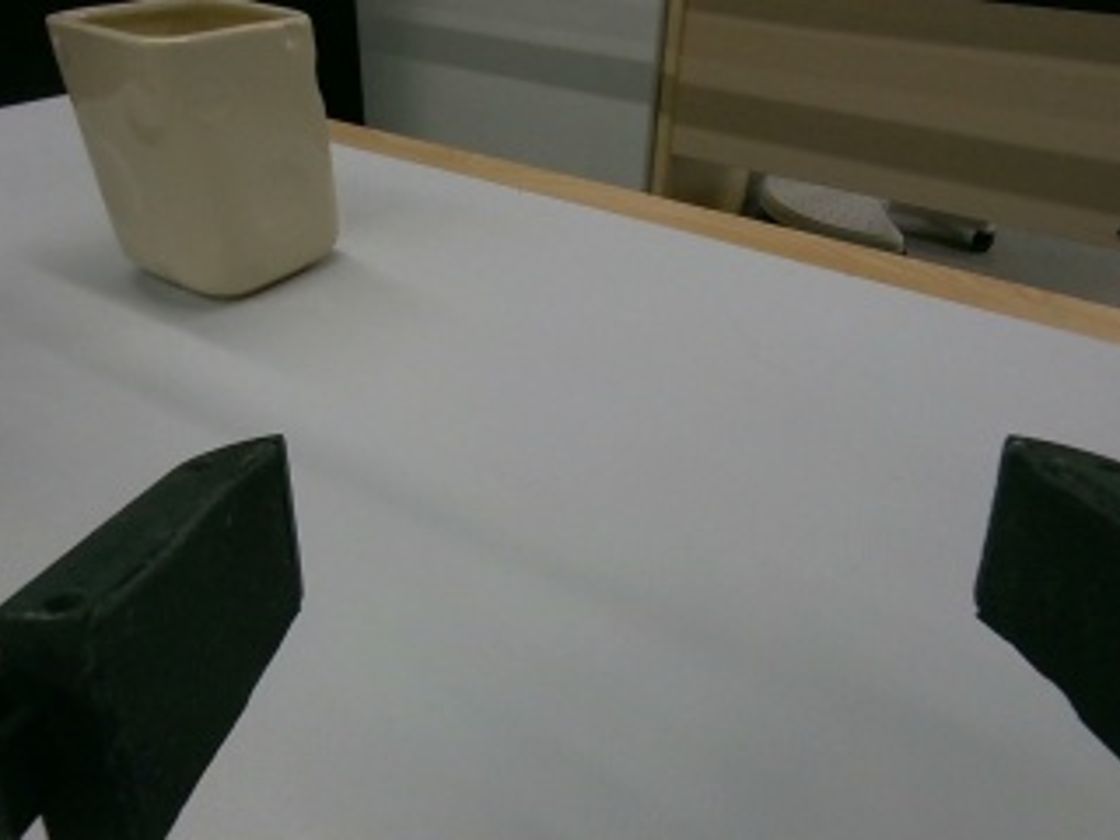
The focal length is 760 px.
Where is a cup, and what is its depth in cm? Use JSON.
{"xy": [187, 71], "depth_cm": 27.6}
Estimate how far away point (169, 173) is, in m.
0.29
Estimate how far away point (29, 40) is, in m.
1.16
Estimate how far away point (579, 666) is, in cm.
19.1
